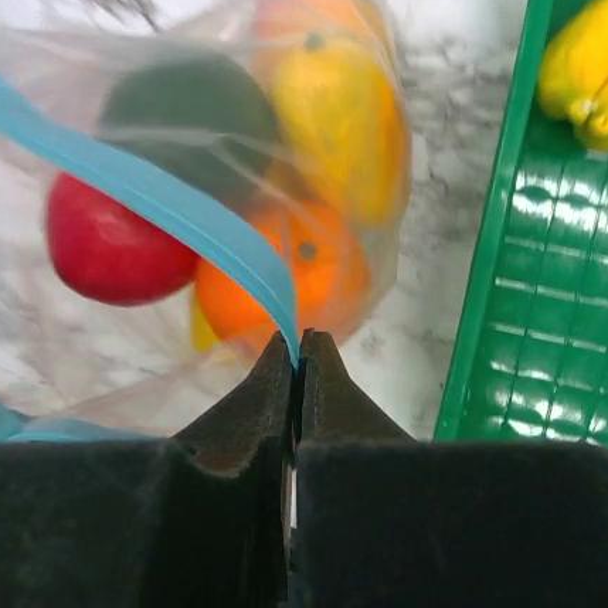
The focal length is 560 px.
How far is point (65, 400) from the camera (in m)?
0.394
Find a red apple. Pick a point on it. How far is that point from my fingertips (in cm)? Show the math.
Where the fingertips would meet: at (308, 344), depth ≈ 14.9 cm
Red apple: at (114, 257), depth ≈ 23.4 cm
Ahead = object depth − fingertip depth = 23.4 − 14.9 = 8.5 cm
Right of the fingertips ≈ -8.5 cm
Down from the fingertips ≈ -2.6 cm
Straight-line distance = √(ahead² + right² + down²) = √(8.5² + (-8.5)² + (-2.6)²) = 12.3 cm
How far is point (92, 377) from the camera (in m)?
0.389
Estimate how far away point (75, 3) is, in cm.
36.2
